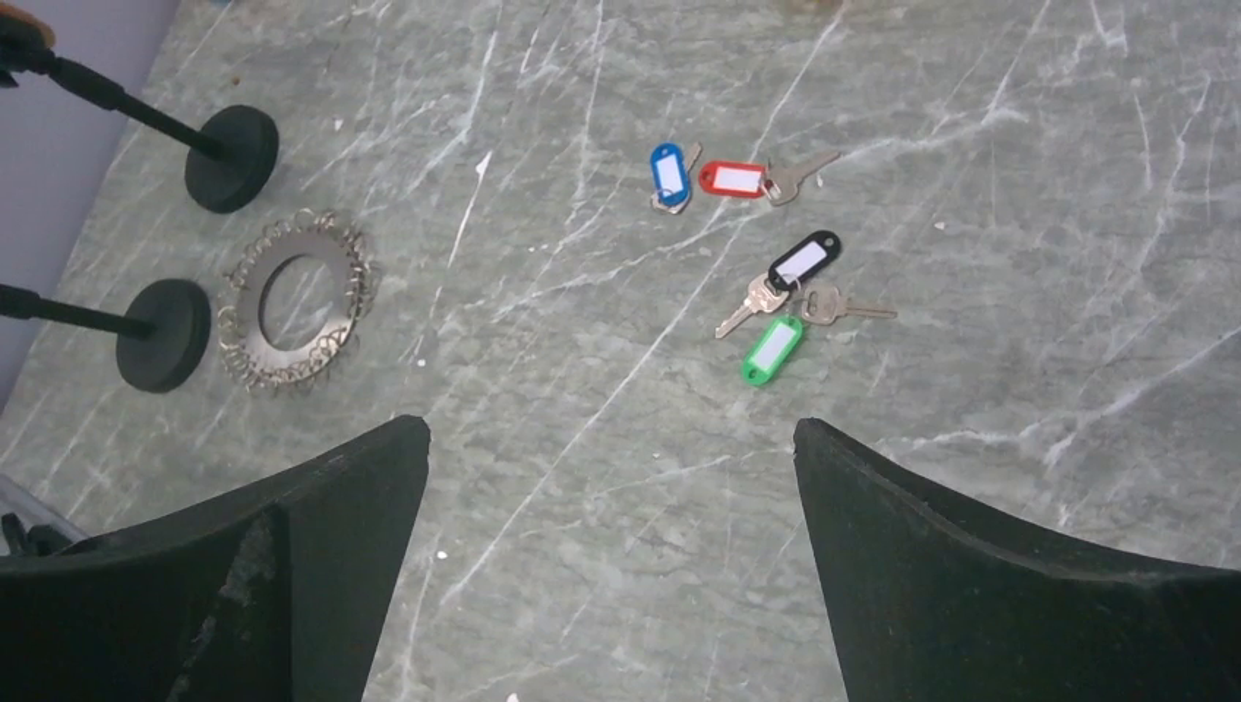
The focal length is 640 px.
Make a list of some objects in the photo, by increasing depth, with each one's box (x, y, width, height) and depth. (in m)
key with green tag: [742, 316, 61, 70]; 0.386 m
key with black tag: [767, 230, 74, 62]; 0.394 m
key with red tag: [698, 161, 69, 38]; 0.426 m
key with blue tag: [650, 142, 52, 72]; 0.440 m
metal ring with hooks: [217, 209, 158, 180]; 0.555 m
black stand: [0, 279, 211, 114]; 0.579 m
black stand: [0, 16, 280, 198]; 0.598 m

